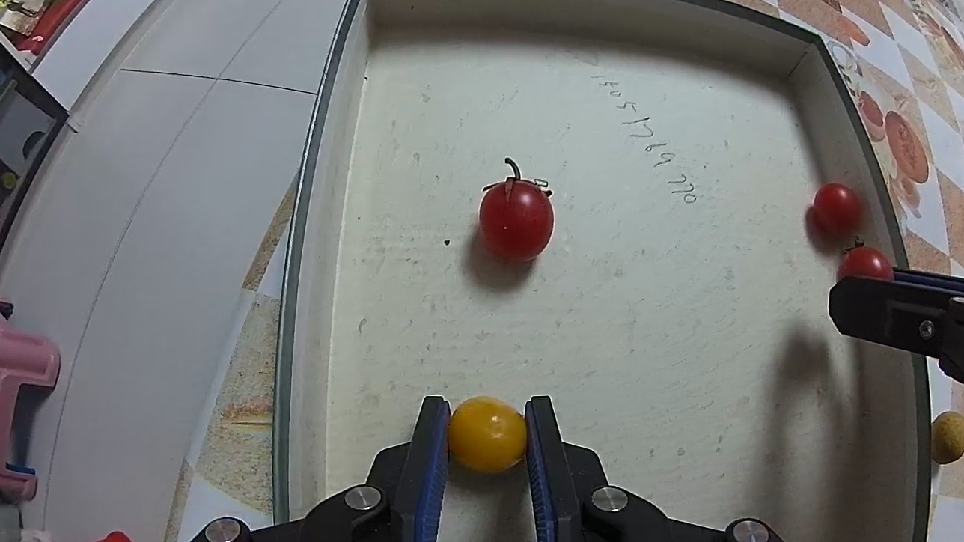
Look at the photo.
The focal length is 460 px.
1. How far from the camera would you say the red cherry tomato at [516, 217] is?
127 millimetres
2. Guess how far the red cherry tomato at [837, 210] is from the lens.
145 millimetres
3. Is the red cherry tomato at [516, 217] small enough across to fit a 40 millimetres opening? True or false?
True
